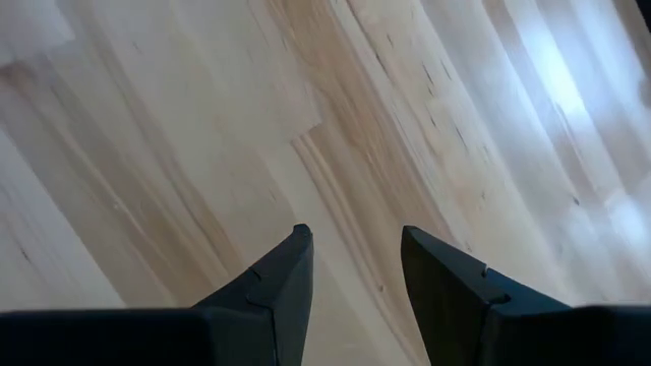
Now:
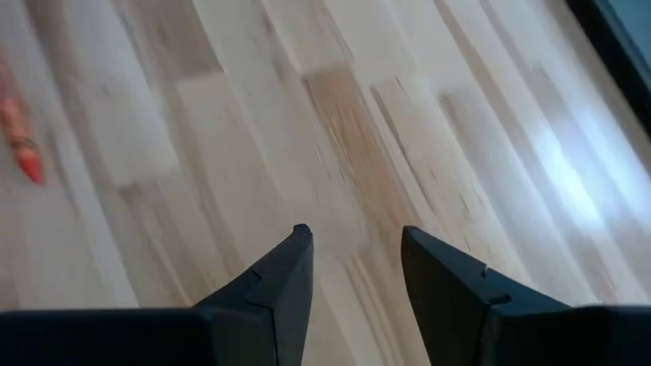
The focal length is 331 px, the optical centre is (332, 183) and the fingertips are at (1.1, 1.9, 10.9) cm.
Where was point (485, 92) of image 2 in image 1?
out of view
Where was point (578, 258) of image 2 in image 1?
[568, 169]
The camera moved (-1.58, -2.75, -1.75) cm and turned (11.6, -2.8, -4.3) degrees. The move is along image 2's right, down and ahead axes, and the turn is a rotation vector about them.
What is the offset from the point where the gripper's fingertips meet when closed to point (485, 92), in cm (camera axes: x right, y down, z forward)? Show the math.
In image 1: out of view, so can't triangulate
Depth ≈ 25.7 cm
Right of the camera ≈ 12.0 cm
Down from the camera ≈ -7.2 cm
Offset = (right, down, depth) - fingertips = (12.0, -7.2, 25.7) - (1.1, 1.9, 10.9) = (10.9, -9.1, 14.8) cm
Would the fingertips close on that exact spot? no
